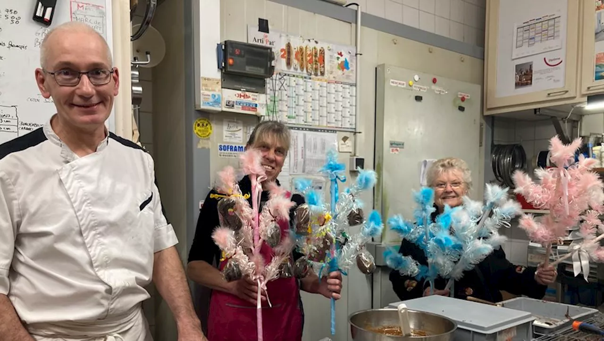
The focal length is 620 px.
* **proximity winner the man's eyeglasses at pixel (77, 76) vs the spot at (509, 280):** the man's eyeglasses at pixel (77, 76)
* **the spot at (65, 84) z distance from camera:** 4.6ft
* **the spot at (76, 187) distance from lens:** 4.7ft
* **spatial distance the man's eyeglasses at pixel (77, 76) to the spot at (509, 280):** 4.8ft
